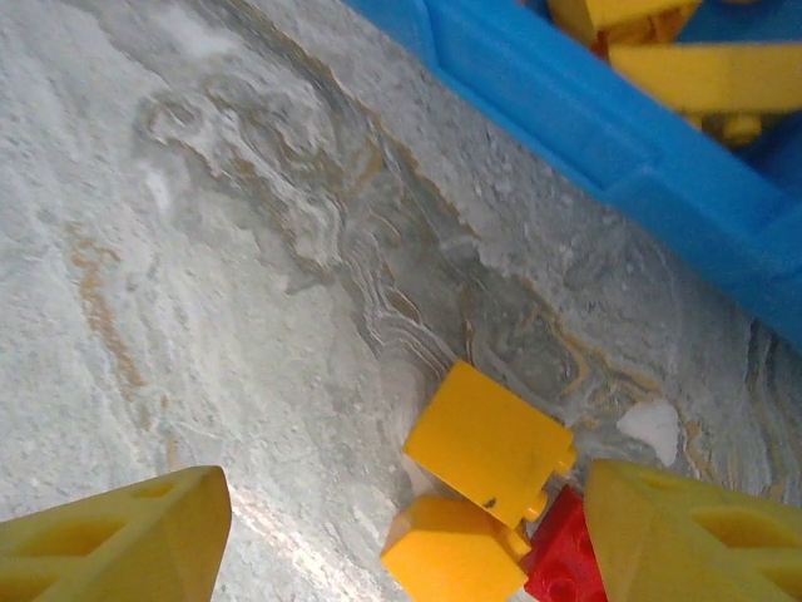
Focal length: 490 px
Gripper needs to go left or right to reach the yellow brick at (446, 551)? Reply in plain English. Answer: Right, as far as I can tell.
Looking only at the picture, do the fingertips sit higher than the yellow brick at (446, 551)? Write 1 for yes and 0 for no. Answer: 1.
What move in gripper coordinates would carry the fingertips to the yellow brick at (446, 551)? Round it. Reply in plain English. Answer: The fingertips will meet the yellow brick at (446, 551) after a gripper-frame move of 1 cm right, 5 cm down and 2 cm forward.
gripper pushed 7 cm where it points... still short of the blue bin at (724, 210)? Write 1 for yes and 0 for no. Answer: 0
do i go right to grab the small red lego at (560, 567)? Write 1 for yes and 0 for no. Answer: 1
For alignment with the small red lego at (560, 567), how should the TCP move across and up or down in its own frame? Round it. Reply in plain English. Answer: It's 5 cm right and 6 cm down in the gripper's frame.
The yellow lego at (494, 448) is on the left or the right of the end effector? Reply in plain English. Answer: I'd say right.
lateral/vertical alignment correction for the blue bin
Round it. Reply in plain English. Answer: Shift it 7 cm right and 4 cm up.
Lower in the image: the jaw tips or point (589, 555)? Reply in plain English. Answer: In the image, point (589, 555) appears lower than the jaw tips.
